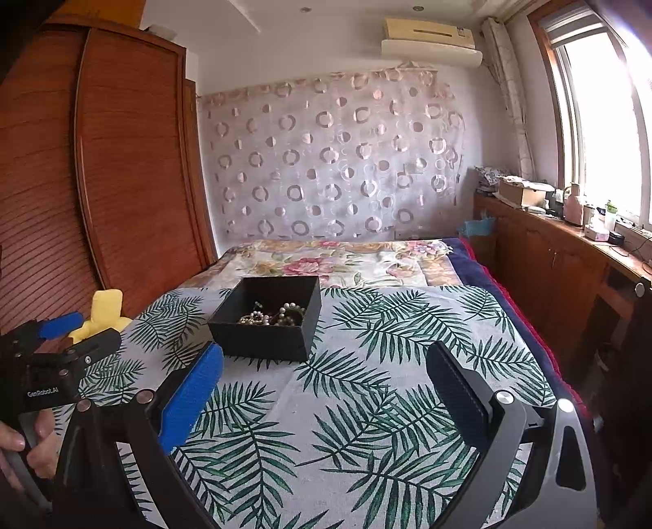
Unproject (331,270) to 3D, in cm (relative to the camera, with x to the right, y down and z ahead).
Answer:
(3.2, -2.0, 121.6)

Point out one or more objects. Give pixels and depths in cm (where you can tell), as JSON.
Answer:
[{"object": "wooden cabinet", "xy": [562, 260]}, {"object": "jewelry", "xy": [283, 312], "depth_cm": 33.0}]

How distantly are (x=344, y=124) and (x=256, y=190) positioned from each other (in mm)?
975

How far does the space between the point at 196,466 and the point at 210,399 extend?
90mm

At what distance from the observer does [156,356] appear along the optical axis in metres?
0.310

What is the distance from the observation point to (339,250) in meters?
1.446

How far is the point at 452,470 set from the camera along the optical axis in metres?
0.144

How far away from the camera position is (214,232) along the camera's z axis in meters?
2.347

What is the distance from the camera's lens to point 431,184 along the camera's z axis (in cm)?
190.3

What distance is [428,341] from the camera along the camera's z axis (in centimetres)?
30.2

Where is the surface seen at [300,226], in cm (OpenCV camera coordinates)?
(-22.0, -43.1, 223.8)

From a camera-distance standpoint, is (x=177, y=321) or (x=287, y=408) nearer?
(x=287, y=408)

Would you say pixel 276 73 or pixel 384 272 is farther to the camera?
pixel 276 73

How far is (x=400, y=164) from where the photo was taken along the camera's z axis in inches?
74.32

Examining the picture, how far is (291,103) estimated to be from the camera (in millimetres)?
1766

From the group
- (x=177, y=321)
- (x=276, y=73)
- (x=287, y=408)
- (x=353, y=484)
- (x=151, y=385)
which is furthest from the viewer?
(x=276, y=73)

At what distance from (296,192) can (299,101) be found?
32.74 inches

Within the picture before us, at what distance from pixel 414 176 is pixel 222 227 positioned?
6.068 feet
